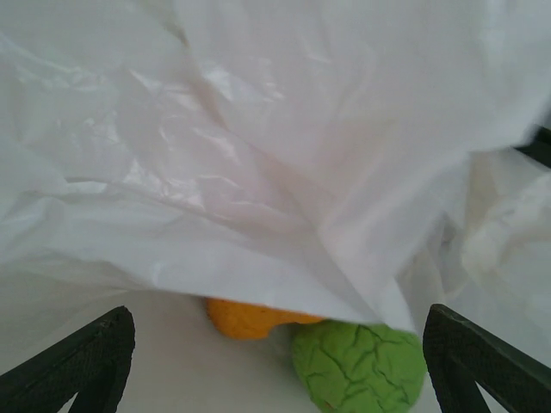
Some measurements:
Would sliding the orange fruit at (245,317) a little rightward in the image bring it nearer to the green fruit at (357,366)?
Yes.
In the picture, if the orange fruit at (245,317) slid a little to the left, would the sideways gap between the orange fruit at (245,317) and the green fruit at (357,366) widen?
Yes.
